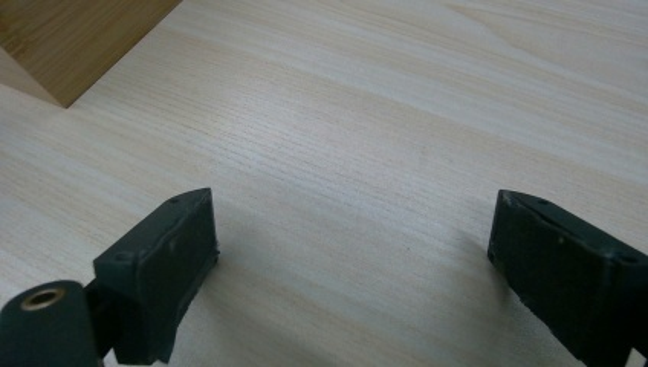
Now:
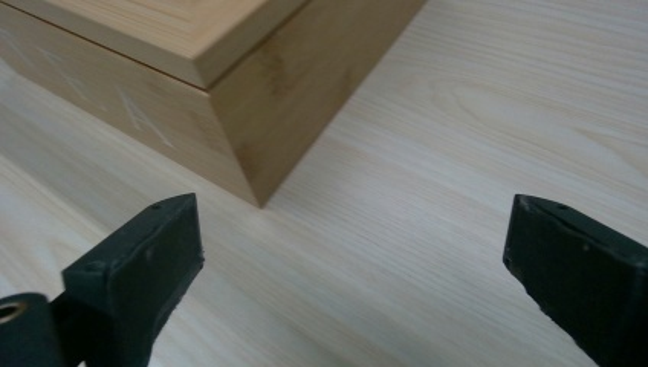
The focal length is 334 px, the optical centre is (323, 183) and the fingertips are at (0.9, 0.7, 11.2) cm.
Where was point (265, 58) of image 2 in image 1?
out of view
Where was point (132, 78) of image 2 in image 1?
out of view
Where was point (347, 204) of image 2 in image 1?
[176, 94]
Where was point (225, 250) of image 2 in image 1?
[9, 158]
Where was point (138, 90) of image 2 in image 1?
out of view
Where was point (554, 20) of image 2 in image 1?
out of view
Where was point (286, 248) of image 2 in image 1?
[92, 148]
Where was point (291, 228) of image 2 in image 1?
[101, 126]
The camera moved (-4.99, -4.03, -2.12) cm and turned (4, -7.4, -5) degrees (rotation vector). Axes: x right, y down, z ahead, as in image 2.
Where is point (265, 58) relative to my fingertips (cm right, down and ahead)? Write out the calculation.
In image 1: out of view, so can't triangulate
Depth: about 12.0 cm
Right of the camera = (x - centre x) * depth / focal length = (265 - 323) * 12.0 / 334 = -2.1 cm
Down from the camera = (y - centre y) * depth / focal length = (58 - 183) * 12.0 / 334 = -4.5 cm
From the fingertips = (right, down, depth) - fingertips = (-2.1, -4.5, 12.0) - (0.9, 0.7, 11.2) = (-3.0, -5.2, 0.8) cm
Is that point where the fingertips would close? no
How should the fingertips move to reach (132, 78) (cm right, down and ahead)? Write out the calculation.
In image 1: out of view, so can't triangulate
Depth: about 12.7 cm
Right of the camera = (x - centre x) * depth / focal length = (132 - 323) * 12.7 / 334 = -7.3 cm
Down from the camera = (y - centre y) * depth / focal length = (78 - 183) * 12.7 / 334 = -4.0 cm
From the fingertips = (right, down, depth) - fingertips = (-7.3, -4.0, 12.7) - (0.9, 0.7, 11.2) = (-8.2, -4.7, 1.5) cm
Is that point where the fingertips would close? no
